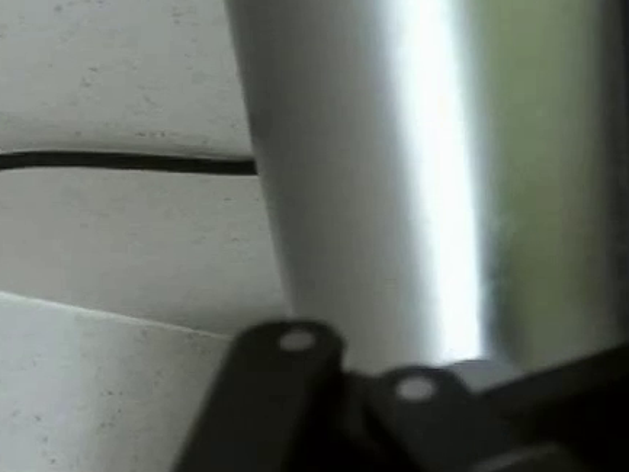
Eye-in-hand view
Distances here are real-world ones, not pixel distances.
spatial distance the point at (x=371, y=82) to the point at (x=520, y=28)	29 millimetres
proximity winner the point at (x=520, y=28) vs the point at (x=153, y=74)	the point at (x=520, y=28)
the point at (x=86, y=416) z-depth	687 millimetres
the point at (x=490, y=144) observed depth	173 millimetres
the point at (x=410, y=131) depth (from camera)	180 millimetres
depth offset the point at (x=371, y=82) relative to the point at (x=281, y=471)	77 millimetres
